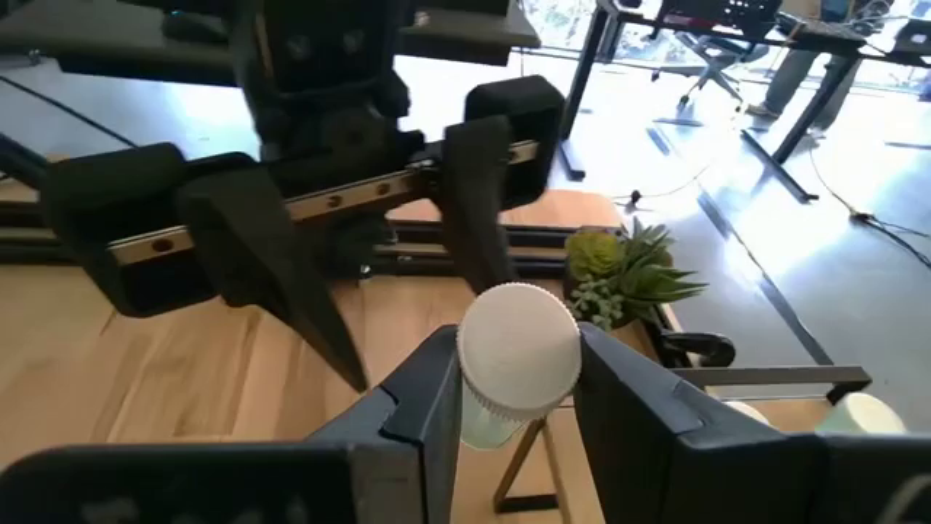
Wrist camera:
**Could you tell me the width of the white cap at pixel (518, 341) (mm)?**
It measures about 24 mm.

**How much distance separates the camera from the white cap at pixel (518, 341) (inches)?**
It's about 3.7 in away.

